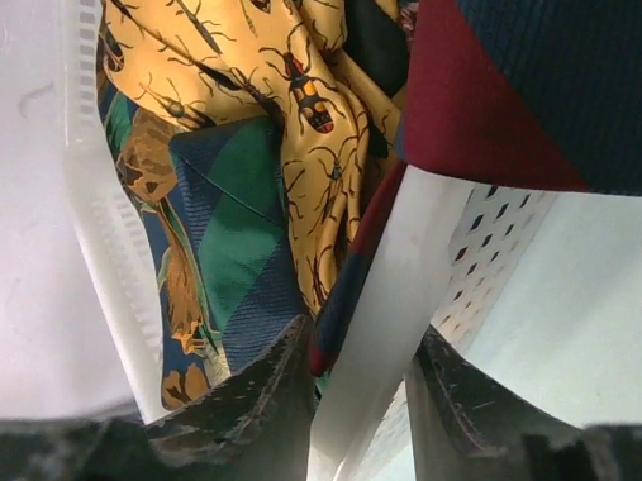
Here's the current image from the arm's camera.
What's the camera's distance to the surface at (36,51)? Use inches.
Answer: 15.4 inches.
I'd like to know the distance between the surface at (576,237) and the surface at (181,384). Use inches.
Answer: 7.2 inches.
distance from camera to the surface at (181,384)? Use inches.
Answer: 10.1 inches.
Depth to the surface at (576,237), please. Use inches.
Answer: 7.0 inches.
What's the camera depth reading for the surface at (217,117)? Use inches.
Answer: 7.6 inches.
